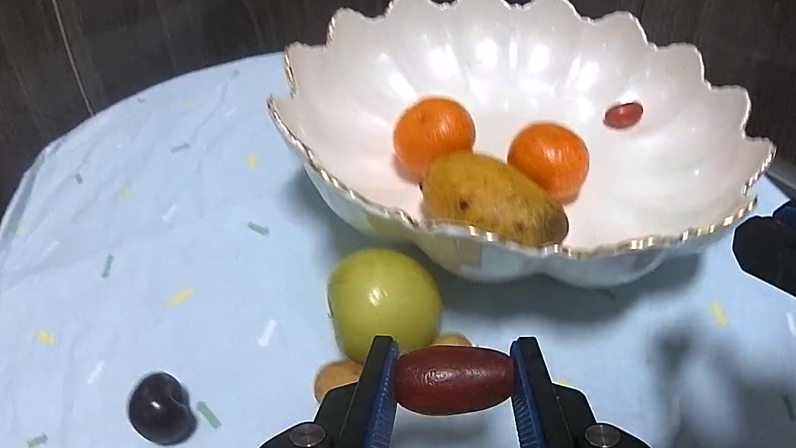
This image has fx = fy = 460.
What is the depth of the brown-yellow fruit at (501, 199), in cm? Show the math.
Physical size ≈ 7.2 cm
Endpoints: (421, 178), (566, 217)
Apparent size = √((566 − 421)² + (217 − 178)²) = 150 px
Distance from the camera = focal length × physical size ÷ apparent size = 460 × 7.2 ÷ 150 = 22.1 cm
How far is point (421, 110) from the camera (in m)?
0.248
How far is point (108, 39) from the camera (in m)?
0.339
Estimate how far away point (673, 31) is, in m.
0.411
